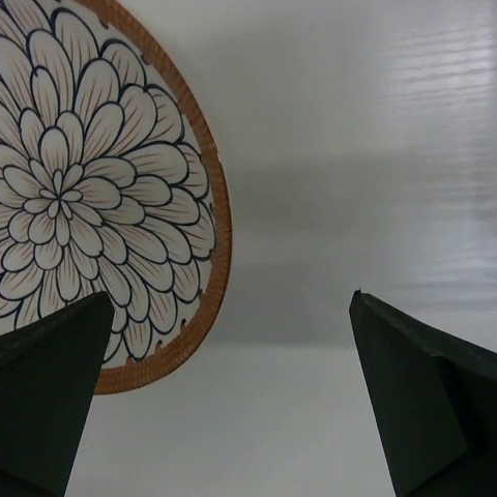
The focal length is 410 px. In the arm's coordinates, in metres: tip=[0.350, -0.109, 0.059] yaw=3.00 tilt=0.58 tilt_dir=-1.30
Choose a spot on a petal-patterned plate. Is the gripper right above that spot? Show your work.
Petal-patterned plate: pixel (69, 181)
Where the gripper would land: (260, 249)
Offset right in the image: about -0.096 m
Offset up in the image: about 0.031 m
Image right, in the arm's axes = (cos(yaw), sin(yaw)) = (cos(3.00), sin(3.00)) = (-0.990, 0.141)
Image up, in the arm's axes = (-sin(yaw), cos(yaw)) = (-0.141, -0.990)
Move = offset right * image right + offset up * image up = -0.096 * (-0.990, 0.141) + 0.031 * (-0.141, -0.990) = (0.091, -0.044) m
Goal = tip + move = (0.350, -0.109) + (0.091, -0.044) = (0.441, -0.153) m
Distance to move = sqrt(0.091^2 + (-0.044)^2) = 0.101 m
Lined up (within 0.02 m)? 0.101 >= 0.02, so no
